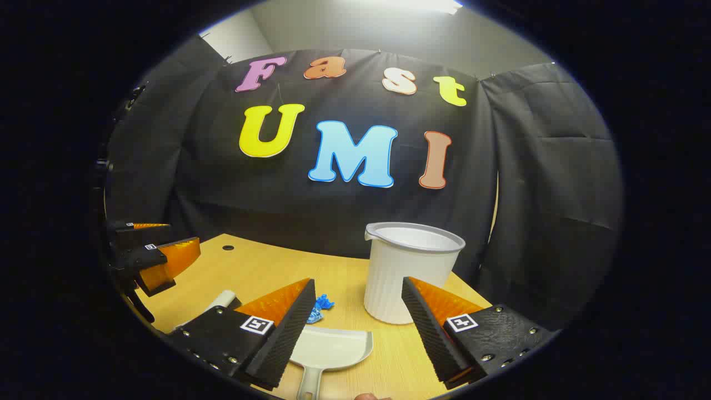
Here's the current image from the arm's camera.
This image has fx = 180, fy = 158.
Depth estimate for the white ribbed plastic bin at pixel (408,272), please. (Unit: centimeters) No need to be exact. Tell me briefly.
Maybe 29 cm.

How far off is the surface at (431,256) from whoever took this picture? (Unit: centimeters) No need to be exact. Answer in a sentence.
It's roughly 27 cm from the lens.

what depth is the surface at (288,155) at
(Unit: centimeters) No need to be exact. Tell me briefly.
Depth: 71 cm.

how much behind the surface at (224,264) is the surface at (304,237)
(Unit: centimeters) No need to be exact. Tell me briefly.
Roughly 31 cm farther from the camera.

